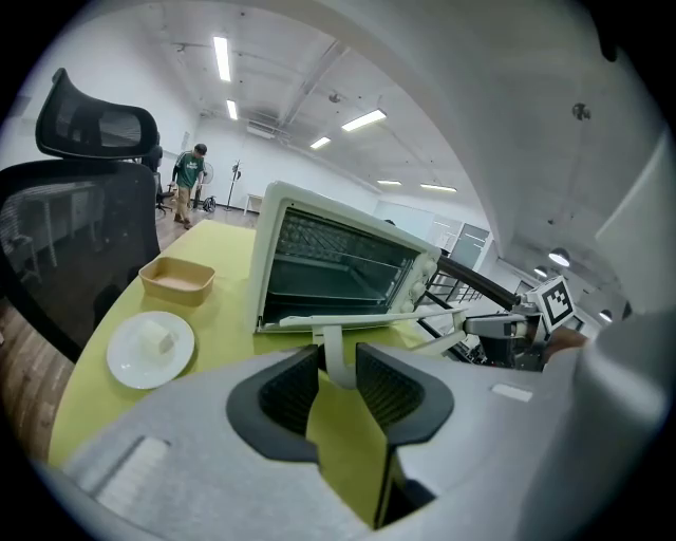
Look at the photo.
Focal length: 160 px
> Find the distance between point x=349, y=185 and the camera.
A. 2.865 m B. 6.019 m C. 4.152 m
B
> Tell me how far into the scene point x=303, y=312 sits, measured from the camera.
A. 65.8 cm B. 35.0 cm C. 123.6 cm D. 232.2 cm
B
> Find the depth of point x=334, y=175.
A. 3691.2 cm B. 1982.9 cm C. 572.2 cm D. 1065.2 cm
C
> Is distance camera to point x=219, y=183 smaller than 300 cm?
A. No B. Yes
A
